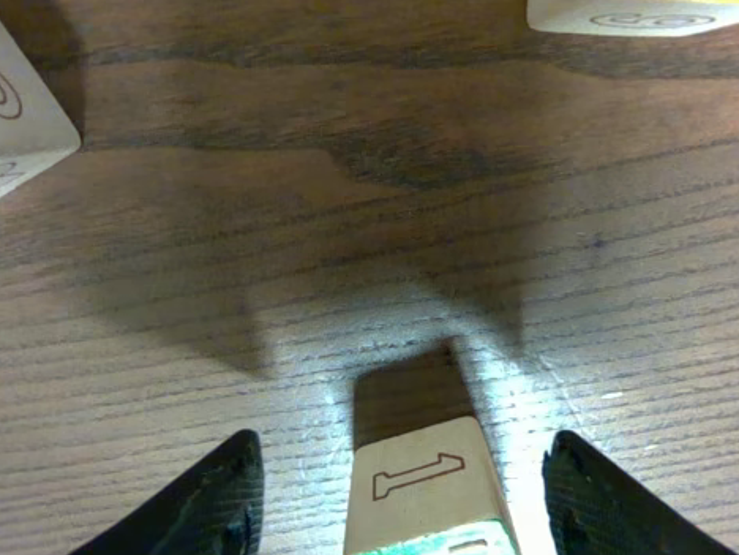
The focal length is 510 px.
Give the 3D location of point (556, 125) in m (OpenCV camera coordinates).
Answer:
(0.035, -0.028, 0.094)

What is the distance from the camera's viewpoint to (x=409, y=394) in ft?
0.369

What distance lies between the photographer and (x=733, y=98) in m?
0.091

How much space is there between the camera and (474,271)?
0.339 ft

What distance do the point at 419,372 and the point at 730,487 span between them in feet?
0.273

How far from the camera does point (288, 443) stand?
0.385 feet

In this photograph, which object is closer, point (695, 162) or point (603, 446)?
point (695, 162)

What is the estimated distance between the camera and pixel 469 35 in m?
0.090

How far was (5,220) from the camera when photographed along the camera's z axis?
0.103 m

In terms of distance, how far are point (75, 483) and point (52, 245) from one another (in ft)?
0.188

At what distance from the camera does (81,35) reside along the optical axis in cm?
9.2

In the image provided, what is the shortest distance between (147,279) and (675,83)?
0.356 feet

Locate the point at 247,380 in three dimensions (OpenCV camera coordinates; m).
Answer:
(-0.026, 0.022, 0.113)

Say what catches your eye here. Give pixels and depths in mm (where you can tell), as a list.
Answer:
- green-topped block (425,478): 98 mm
- yellow-edged block (649,10)

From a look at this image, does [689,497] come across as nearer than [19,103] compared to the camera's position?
No

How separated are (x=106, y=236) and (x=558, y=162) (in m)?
0.089

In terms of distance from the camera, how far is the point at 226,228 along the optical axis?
0.102 m
